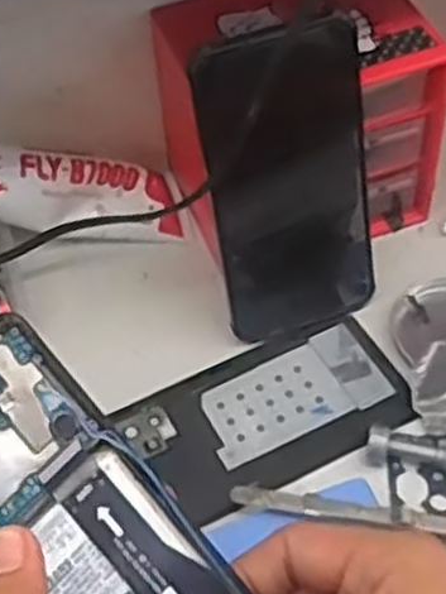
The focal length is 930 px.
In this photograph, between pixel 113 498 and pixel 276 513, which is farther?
pixel 276 513

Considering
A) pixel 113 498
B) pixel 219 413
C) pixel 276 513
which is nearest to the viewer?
pixel 113 498

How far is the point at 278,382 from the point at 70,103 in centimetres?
19.1

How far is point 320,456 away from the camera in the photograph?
461 mm

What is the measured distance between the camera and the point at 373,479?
17.62 inches

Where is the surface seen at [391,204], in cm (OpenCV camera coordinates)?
(9.3, -5.2, 52.8)

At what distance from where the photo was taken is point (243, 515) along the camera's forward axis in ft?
1.417

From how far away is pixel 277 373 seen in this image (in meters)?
0.485

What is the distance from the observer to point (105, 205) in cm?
52.8

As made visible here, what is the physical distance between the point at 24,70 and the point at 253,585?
29.3cm

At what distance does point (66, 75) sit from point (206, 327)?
158 mm

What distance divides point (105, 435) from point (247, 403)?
16.0cm

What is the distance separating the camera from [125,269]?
1.737 ft

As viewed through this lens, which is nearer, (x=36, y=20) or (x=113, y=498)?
(x=113, y=498)

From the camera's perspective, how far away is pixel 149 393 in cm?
48.1

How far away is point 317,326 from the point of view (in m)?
0.500

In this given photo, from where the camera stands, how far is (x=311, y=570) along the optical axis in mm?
341

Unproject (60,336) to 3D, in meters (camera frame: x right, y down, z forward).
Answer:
(-0.089, 0.022, 0.506)

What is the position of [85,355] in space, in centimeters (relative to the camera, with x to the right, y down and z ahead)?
(-7.4, 3.1, 49.9)

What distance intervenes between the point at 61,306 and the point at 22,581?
0.830 feet

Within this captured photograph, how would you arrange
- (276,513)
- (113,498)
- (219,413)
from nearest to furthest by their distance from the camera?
(113,498), (276,513), (219,413)

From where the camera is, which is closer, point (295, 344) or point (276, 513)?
point (276, 513)

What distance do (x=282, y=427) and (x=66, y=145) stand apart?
19.8 centimetres
